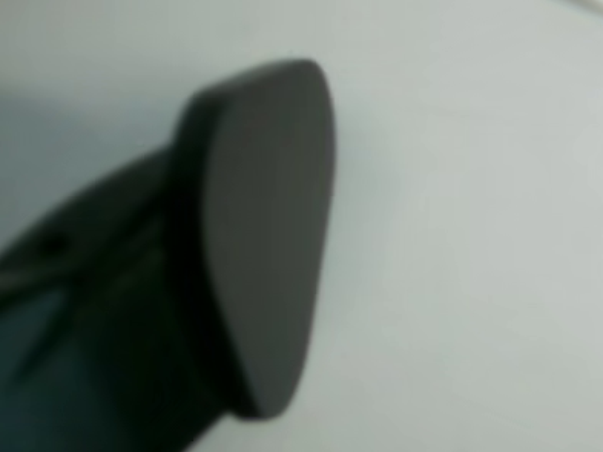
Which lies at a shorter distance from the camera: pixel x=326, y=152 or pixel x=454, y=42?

pixel x=326, y=152

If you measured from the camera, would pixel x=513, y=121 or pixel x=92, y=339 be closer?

pixel x=92, y=339

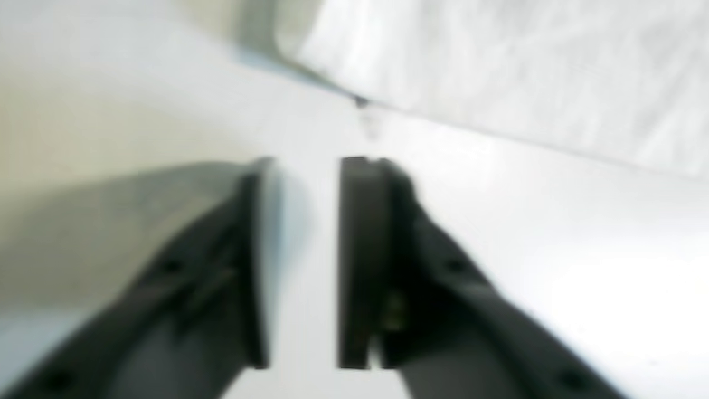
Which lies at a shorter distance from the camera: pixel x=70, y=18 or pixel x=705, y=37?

pixel x=70, y=18

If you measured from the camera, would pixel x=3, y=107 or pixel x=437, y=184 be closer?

pixel x=3, y=107

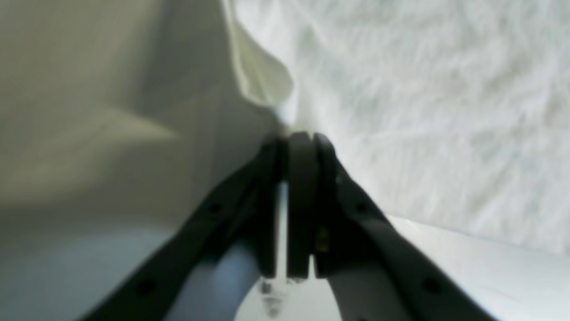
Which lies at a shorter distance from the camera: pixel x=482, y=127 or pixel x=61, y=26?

pixel x=61, y=26

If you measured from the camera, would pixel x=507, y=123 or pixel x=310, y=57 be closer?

pixel x=310, y=57

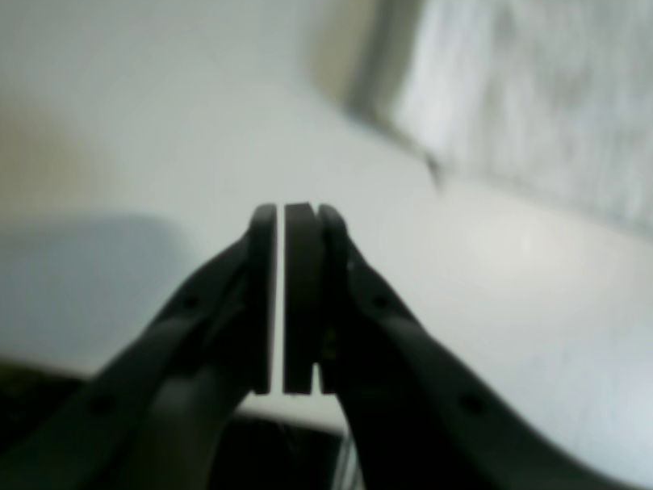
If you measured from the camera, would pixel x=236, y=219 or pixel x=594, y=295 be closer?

pixel x=236, y=219

